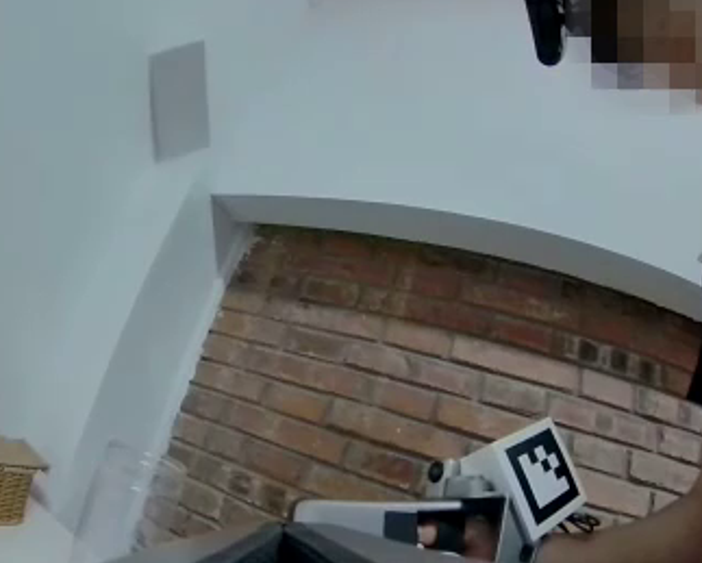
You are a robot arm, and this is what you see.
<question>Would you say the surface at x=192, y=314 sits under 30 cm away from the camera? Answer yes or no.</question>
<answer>no</answer>
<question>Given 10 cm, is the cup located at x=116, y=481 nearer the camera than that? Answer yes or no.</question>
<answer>no</answer>
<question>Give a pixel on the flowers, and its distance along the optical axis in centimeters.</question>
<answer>not in view</answer>
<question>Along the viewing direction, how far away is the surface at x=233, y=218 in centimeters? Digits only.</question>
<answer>69.0</answer>
